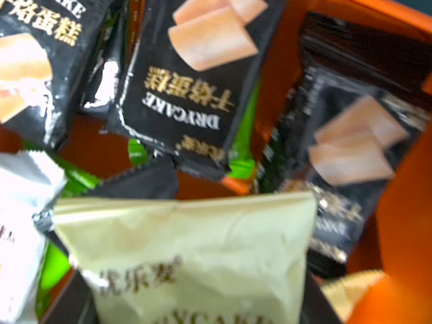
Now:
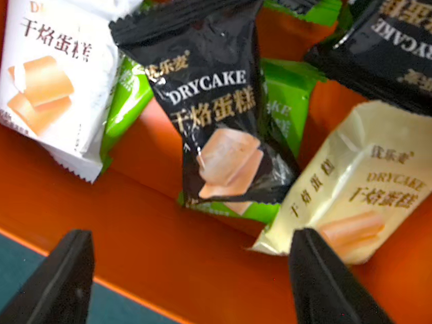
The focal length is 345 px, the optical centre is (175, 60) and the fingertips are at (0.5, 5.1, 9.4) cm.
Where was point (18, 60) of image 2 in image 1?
out of view
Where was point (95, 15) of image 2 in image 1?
[19, 200]
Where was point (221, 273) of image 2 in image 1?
out of view
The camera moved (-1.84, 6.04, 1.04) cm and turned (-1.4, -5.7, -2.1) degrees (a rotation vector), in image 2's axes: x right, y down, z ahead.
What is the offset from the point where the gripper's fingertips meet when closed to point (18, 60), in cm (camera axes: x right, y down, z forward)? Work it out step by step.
Match in image 1: out of view, so can't triangulate
Estimated depth ~ 13.6 cm
Right of the camera = (x - centre x) * depth / focal length = (18 - 175) * 13.6 / 345 = -6.2 cm
Down from the camera = (y - centre y) * depth / focal length = (60 - 60) * 13.6 / 345 = 0.0 cm
From the fingertips = (right, down, depth) - fingertips = (-6.2, 0.0, 13.6) - (0.5, 5.1, 9.4) = (-6.7, -5.1, 4.2) cm
Between the fingers? no
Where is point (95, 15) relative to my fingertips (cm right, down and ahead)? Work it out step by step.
Match in image 1: (19, 200)
Lens distortion: small
Without the rotation = (19, 200) rotated by (1.4, 5.7, 2.1) degrees = (55, 180)
Shift in y = 180 - 15 = 165 px
Pixels from centre = 180 - 60 = 120 px
Depth = (focal length * move down - pixels from centre * move ahead) / shift = (345 * 6.04 - 120 * 1.04) / 165 = (2083.8 - 124.8) / 165 = 1959 / 165 = 11.9 cm
Right of the camera = (x - centre x) * depth / focal length = (95 - 175) * 11.9 / 345 = -2.8 cm
Down from the camera = (y - centre y) * depth / focal length = (15 - 60) * 11.9 / 345 = -1.6 cm
From the fingertips = (right, down, depth) - fingertips = (-2.8, -1.6, 11.9) - (0.5, 5.1, 9.4) = (-3.3, -6.7, 2.5) cm
Between the fingers? no
